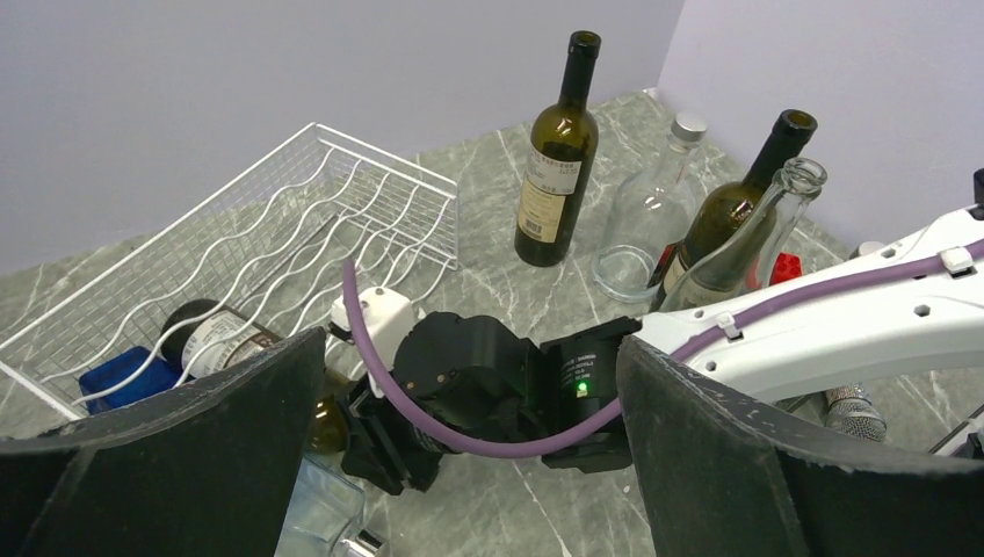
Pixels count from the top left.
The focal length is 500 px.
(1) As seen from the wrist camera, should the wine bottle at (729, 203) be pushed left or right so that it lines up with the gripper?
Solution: left
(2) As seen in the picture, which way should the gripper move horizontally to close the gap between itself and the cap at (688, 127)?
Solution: right
